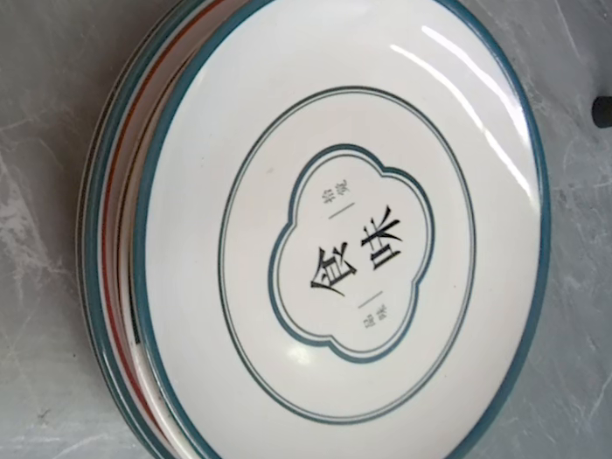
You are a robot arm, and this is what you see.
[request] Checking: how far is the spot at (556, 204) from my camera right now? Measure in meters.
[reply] 0.355 meters
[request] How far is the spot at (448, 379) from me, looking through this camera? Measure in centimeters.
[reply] 26.2 centimeters
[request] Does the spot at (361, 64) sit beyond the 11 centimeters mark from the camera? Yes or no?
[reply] Yes
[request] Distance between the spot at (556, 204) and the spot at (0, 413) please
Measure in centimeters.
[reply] 29.2 centimeters
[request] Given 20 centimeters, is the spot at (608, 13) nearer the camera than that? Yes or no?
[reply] No
